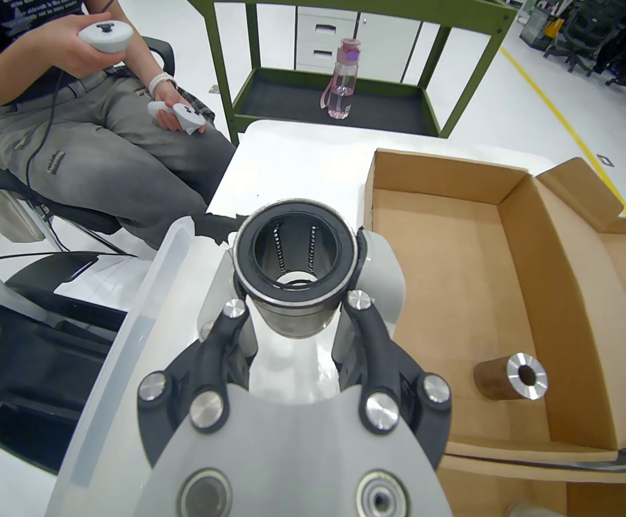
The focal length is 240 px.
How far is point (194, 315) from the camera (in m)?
0.27
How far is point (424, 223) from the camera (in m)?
0.33
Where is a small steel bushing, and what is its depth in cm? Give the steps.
Position in the image: (510, 376)
Opposite edges: (473, 376), (547, 376)
Span in pixels = 547 - 473 = 74 px
True span ≈ 6.1 cm
Distance = focal length * true span / span in pixels = 240 * 6.1 / 74 = 19.8 cm
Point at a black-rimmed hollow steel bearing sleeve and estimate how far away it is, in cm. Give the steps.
Position in the image: (296, 316)
Opposite edges: (252, 300), (346, 224)
Span in pixels = sqrt((346 - 252)^2 + (300 - 224)^2) = 121 px
True span ≈ 5.4 cm
Distance = focal length * true span / span in pixels = 240 * 5.4 / 121 = 10.7 cm
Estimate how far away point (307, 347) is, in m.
0.25
